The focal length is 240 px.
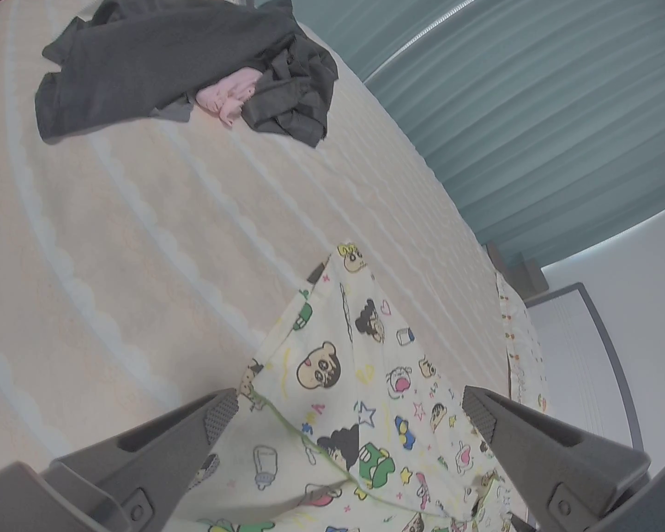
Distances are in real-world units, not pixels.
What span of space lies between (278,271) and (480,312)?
0.677m

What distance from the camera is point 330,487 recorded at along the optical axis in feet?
0.523

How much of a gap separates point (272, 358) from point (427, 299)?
333 mm

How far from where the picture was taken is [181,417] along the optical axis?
61mm

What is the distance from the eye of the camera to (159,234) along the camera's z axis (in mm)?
171

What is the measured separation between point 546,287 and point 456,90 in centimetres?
126.8

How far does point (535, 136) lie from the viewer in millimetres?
938

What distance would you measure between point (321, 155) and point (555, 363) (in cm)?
130.8

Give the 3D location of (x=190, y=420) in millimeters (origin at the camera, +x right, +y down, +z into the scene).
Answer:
(-46, 49, 62)

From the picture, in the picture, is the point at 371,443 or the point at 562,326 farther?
the point at 562,326

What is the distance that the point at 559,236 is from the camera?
1.165 meters

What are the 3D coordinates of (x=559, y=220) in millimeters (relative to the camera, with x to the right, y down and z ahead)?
(1427, -300, 1115)

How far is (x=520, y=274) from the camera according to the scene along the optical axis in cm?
130.5

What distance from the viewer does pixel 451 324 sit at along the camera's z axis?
461 millimetres

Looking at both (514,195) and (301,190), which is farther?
(514,195)

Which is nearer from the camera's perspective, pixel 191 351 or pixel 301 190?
pixel 191 351

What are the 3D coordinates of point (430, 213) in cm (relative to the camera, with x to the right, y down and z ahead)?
(30.1, -16.5, 69.2)

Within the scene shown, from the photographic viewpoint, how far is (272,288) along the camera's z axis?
0.733 ft

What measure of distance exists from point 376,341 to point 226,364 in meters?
0.160

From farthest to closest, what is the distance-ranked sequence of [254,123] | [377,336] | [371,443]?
[254,123] → [377,336] → [371,443]

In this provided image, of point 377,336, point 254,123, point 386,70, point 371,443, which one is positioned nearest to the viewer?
point 371,443

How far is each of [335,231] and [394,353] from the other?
0.182 meters

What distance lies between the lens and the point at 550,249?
1237 mm
